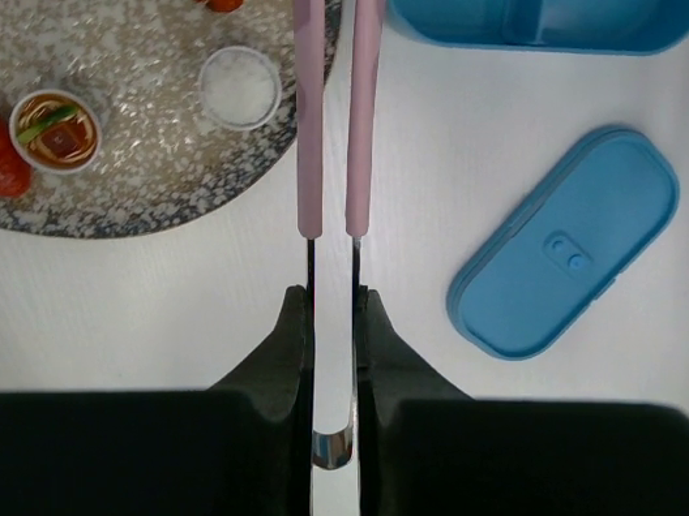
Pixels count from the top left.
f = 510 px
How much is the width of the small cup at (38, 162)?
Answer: around 4.4 centimeters
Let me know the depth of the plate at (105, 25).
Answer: around 26.0 centimeters
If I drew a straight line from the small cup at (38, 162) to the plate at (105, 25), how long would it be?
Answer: around 7.8 centimeters
